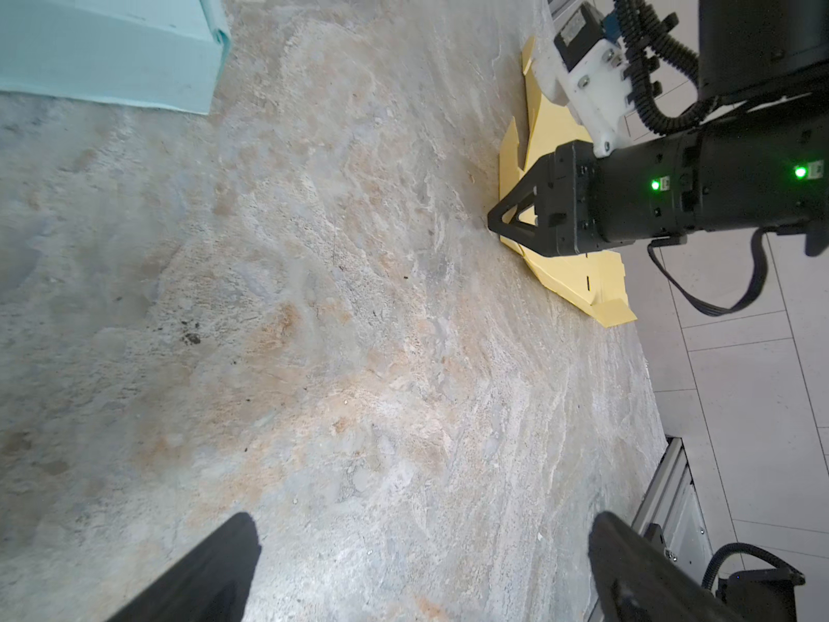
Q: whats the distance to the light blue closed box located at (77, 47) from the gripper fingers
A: 201 mm
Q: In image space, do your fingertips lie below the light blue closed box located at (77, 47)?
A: yes
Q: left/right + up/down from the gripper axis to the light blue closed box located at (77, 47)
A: left 127 mm, up 118 mm
